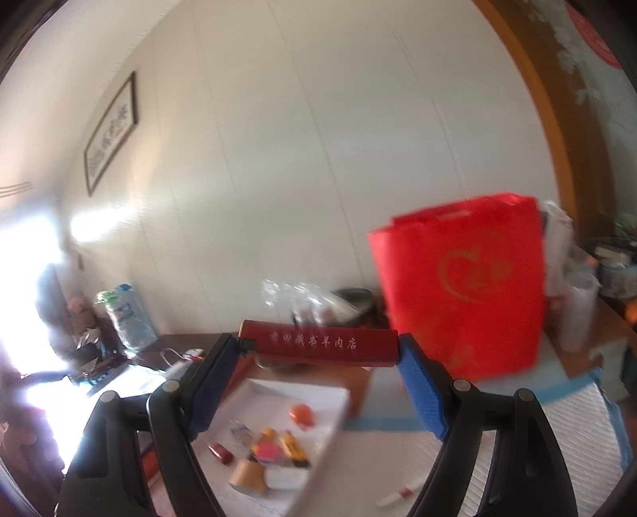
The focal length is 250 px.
Between the white tray near (318, 397) and the point at (224, 270), the more distant from the lens is the point at (224, 270).
The depth offset of the point at (141, 232) relative to the point at (247, 134) is 40.0 centimeters.
Of the two, the point at (376, 380) and the point at (278, 143), the farther is the point at (278, 143).
Relative to the camera, the point at (254, 397) sits at a depth of 49.5 centimeters.
The z-distance from the camera to the point at (366, 385) is 44.8 centimeters.
